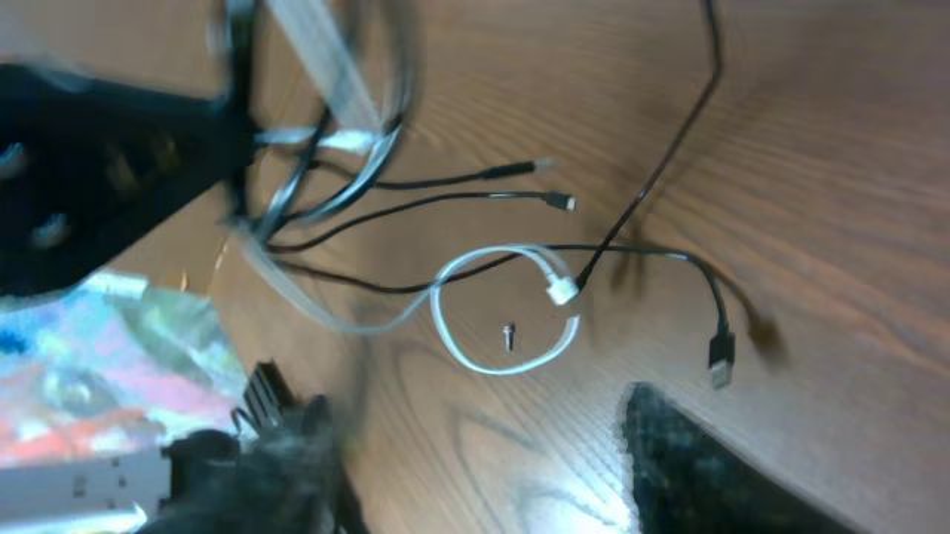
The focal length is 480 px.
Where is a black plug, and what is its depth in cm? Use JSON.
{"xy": [723, 341], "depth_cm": 30.6}
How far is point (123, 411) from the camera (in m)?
0.995
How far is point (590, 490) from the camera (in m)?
0.345
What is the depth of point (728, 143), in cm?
33.4
